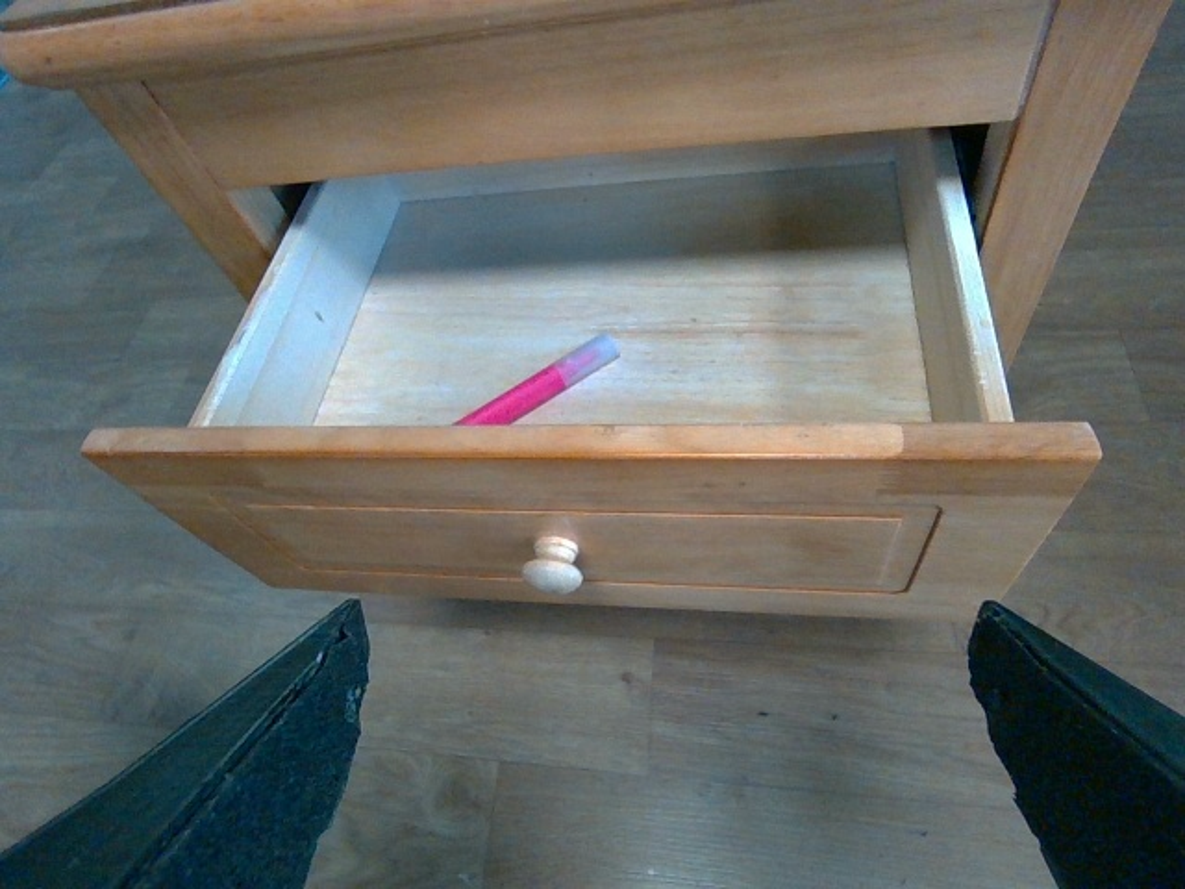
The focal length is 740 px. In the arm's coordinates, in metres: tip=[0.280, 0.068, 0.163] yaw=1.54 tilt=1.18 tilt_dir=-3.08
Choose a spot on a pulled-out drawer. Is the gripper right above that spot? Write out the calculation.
Pulled-out drawer: pixel (593, 447)
Where the gripper would land: below the picture
Offset right in the picture ≈ -0.030 m
Offset up in the picture ≈ 0.107 m
Picture right, in the arm's axes = (cos(yaw), sin(yaw)) = (cos(1.54), sin(1.54)) = (0.031, 1.000)
Picture up, in the arm's axes = (-sin(yaw), cos(yaw)) = (-1.000, 0.031)
Move = offset right × picture right + offset up × picture up = -0.030 × (0.031, 1.000) + 0.107 × (-1.000, 0.031) = (-0.108, -0.027) m
New position = tip + move = (0.280, 0.068) + (-0.108, -0.027) = (0.172, 0.041) m
Distance to move = √((-0.108)² + (-0.027)²) = 0.111 m
Lined up (within 0.02 m)? 0.111 ≥ 0.02, so no
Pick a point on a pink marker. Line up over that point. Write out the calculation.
Pink marker: pixel (537, 386)
Where the gripper would land: below the picture
Offset right in the picture ≈ -0.080 m
Offset up in the picture ≈ 0.222 m
Picture right, in the arm's axes = (cos(yaw), sin(yaw)) = (cos(1.54), sin(1.54)) = (0.031, 1.000)
Picture up, in the arm's axes = (-sin(yaw), cos(yaw)) = (-1.000, 0.031)
Move = offset right × picture right + offset up × picture up = -0.080 × (0.031, 1.000) + 0.222 × (-1.000, 0.031) = (-0.224, -0.073) m
New position = tip + move = (0.280, 0.068) + (-0.224, -0.073) = (0.056, -0.005) m
Distance to move = √((-0.224)² + (-0.073)²) = 0.236 m
Lined up already (within 0.02 m)? 0.236 ≥ 0.02, so no
